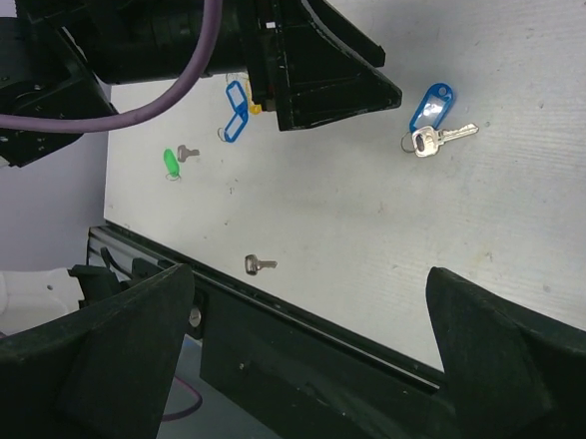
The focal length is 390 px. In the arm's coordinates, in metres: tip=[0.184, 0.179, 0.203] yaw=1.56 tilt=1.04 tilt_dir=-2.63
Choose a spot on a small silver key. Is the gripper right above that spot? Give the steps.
Small silver key: at (426, 139)
Spot straight below the gripper: (481, 242)
Offset right in the picture ~ -0.045 m
Offset up in the picture ~ 0.086 m
Picture right, in the arm's axes = (cos(yaw), sin(yaw)) = (cos(1.56), sin(1.56)) = (0.011, 1.000)
Picture up, in the arm's axes = (-sin(yaw), cos(yaw)) = (-1.000, 0.011)
Move = offset right * picture right + offset up * picture up = -0.045 * (0.011, 1.000) + 0.086 * (-1.000, 0.011) = (-0.086, -0.044) m
Target = tip + move = (0.184, 0.179) + (-0.086, -0.044) = (0.098, 0.135) m
Distance to move = sqrt((-0.086)**2 + (-0.044)**2) = 0.097 m
Lined up (within 0.02 m)? 0.097 >= 0.02, so no
